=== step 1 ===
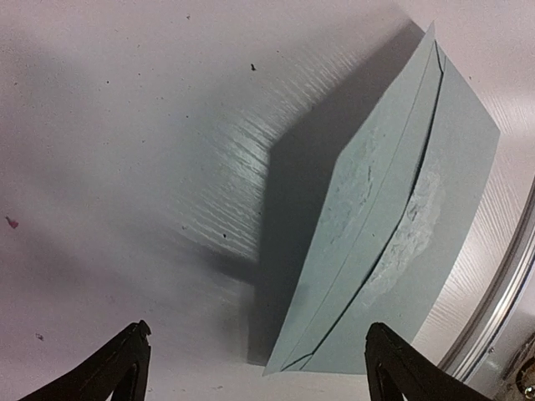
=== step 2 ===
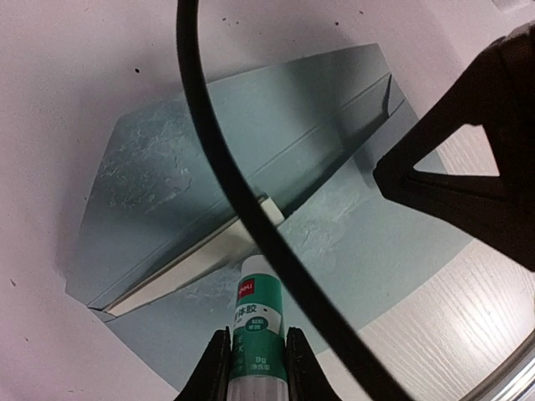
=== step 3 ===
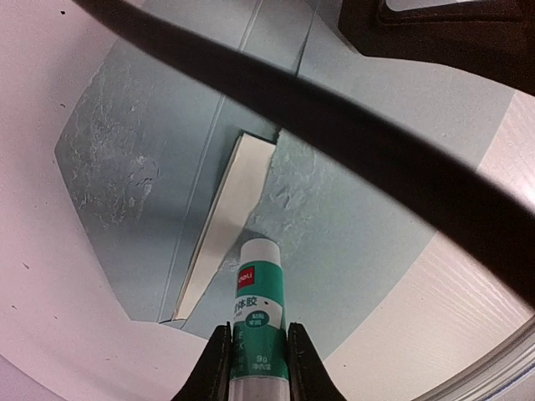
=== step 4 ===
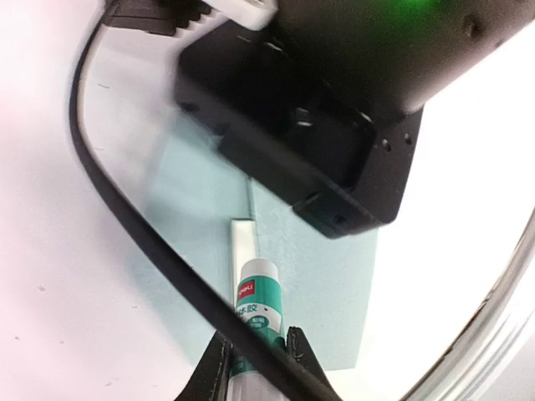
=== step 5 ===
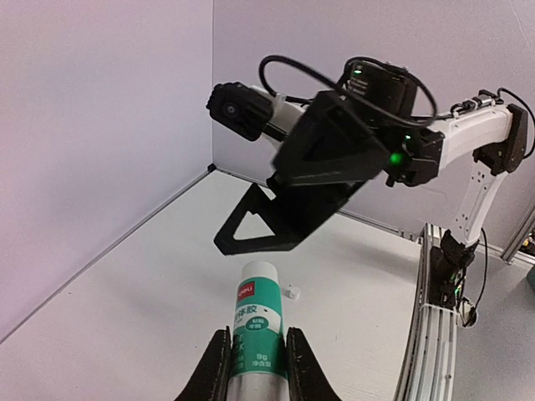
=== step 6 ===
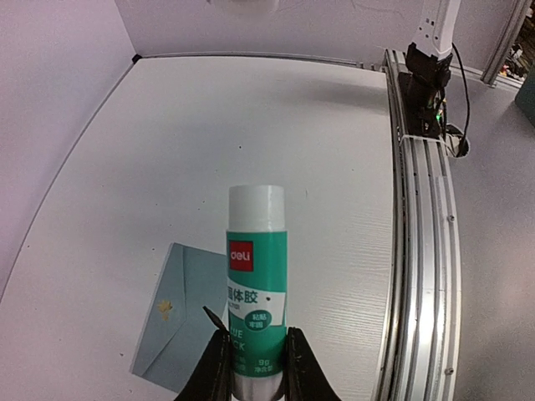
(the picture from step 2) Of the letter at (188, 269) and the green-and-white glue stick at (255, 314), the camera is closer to the green-and-white glue stick.
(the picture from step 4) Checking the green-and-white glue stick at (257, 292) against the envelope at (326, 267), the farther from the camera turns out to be the envelope.
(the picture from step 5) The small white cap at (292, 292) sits 583 millimetres from the camera.
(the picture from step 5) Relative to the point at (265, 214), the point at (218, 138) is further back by 698 millimetres.
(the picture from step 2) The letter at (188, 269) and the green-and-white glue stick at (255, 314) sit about 60 millimetres from each other.
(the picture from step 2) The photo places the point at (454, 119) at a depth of 64 millimetres.
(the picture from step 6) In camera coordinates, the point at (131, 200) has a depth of 492 millimetres.
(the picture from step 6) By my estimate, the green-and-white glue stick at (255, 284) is 80 millimetres from the camera.
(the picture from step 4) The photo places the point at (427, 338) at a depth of 204 millimetres.
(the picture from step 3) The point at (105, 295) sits 160 millimetres from the camera.
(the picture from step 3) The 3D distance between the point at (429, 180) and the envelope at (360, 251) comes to 45 millimetres.
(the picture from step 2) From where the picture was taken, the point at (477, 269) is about 146 millimetres away.
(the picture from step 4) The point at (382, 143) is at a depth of 73 millimetres.
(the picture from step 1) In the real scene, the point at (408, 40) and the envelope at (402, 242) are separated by 119 millimetres, point to point.
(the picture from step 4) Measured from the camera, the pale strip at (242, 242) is 182 millimetres away.
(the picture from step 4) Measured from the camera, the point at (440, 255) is 189 millimetres away.
